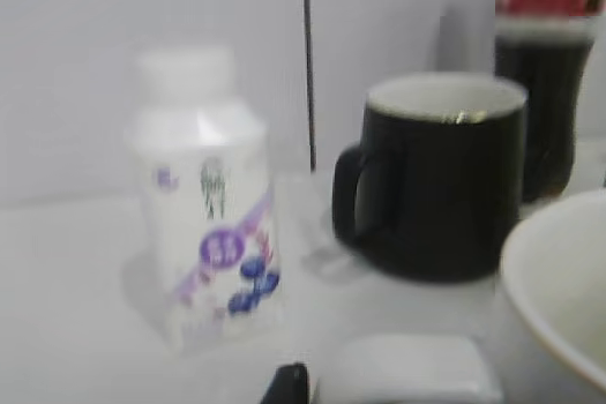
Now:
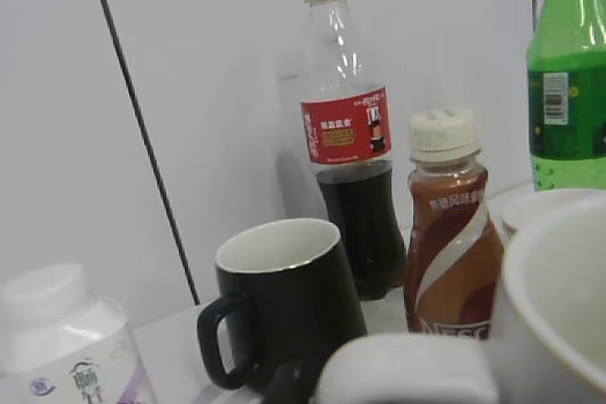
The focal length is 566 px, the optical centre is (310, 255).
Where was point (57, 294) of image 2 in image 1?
[199, 74]
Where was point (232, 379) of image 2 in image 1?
[358, 241]
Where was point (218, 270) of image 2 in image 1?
[367, 111]
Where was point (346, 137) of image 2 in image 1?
out of view
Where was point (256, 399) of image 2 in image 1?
[371, 277]
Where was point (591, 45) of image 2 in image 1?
out of view
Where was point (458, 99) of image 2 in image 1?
out of view
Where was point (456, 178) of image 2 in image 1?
out of view
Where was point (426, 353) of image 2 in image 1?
moved
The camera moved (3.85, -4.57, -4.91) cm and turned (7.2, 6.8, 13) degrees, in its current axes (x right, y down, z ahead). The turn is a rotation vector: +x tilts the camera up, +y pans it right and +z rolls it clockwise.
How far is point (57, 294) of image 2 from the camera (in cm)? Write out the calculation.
In image 1: (199, 74)
Lens distortion: small
Corrected for the turn = (199, 74) rotated by (-7.2, -6.8, -13) degrees = (101, 181)
Shift in y = 181 - 294 = -113 px
Pixels from centre = 181 - 255 = -74 px
Depth = (focal length * move down - pixels from centre * move ahead) / shift = (566 * (-4.57) - (-74) * (-4.91)) / (-113) = (-2586.62 - 363.34) / (-113) = -2949.96 / (-113) = 26.1 cm
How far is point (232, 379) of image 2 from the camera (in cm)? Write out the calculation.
In image 1: (358, 241)
Lens distortion: small
Corrected for the turn = (358, 241) rotated by (-7.2, -6.8, -13) degrees = (295, 309)
Shift in y = 309 - 379 = -70 px
Pixels from centre = 309 - 255 = 54 px
Depth = (focal length * move down - pixels from centre * move ahead) / shift = (566 * (-4.57) - 54 * (-4.91)) / (-70) = (-2586.62 - (-265.14)) / (-70) = -2321.48 / (-70) = 33.2 cm
